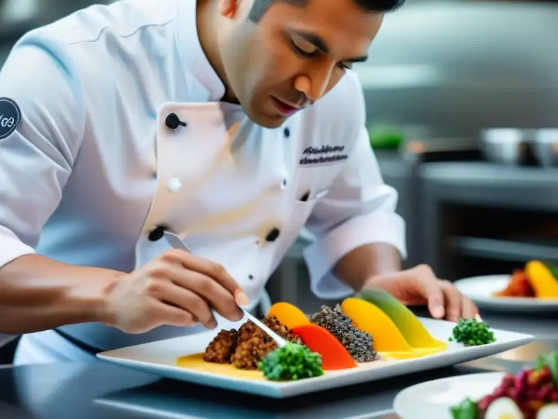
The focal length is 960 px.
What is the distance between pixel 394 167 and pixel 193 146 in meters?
2.75

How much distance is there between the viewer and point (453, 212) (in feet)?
14.1

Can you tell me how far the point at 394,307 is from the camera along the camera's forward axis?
59.1 inches

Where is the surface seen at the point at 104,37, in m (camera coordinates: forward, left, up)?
(1.81, 0.32, 0.32)

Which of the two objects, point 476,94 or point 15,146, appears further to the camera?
point 476,94

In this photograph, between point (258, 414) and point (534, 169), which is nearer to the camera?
point (258, 414)

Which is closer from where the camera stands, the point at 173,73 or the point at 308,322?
the point at 308,322

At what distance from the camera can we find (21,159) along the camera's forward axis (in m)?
1.60

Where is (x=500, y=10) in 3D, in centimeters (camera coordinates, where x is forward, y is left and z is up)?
(472, -108, 97)

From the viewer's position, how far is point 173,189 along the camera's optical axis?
1.78m

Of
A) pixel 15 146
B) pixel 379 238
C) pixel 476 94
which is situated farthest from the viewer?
pixel 476 94

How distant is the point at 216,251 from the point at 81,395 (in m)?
0.64

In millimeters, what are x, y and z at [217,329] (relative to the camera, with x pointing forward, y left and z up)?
(1645, 104, -205)

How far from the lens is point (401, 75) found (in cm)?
517

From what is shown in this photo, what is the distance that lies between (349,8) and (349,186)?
75cm

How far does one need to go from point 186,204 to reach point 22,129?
34 centimetres

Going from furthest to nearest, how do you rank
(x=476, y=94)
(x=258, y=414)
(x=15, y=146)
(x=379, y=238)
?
(x=476, y=94), (x=379, y=238), (x=15, y=146), (x=258, y=414)

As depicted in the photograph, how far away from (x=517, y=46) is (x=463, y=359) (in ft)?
11.6

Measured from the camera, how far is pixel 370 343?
1.37 meters

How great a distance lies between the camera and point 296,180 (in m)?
2.04

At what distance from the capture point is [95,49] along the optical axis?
1780 millimetres

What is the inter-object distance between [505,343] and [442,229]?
290 cm

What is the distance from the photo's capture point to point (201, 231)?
1866mm
